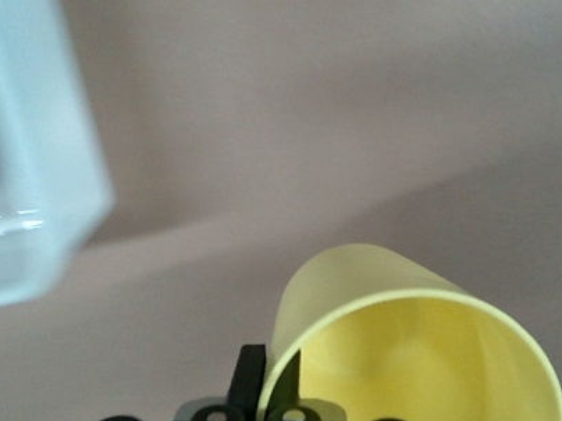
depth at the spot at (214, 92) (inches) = 10.7
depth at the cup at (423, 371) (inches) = 8.3
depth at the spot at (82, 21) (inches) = 10.4
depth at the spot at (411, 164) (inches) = 11.0
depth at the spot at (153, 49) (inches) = 10.5
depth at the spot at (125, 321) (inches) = 11.7
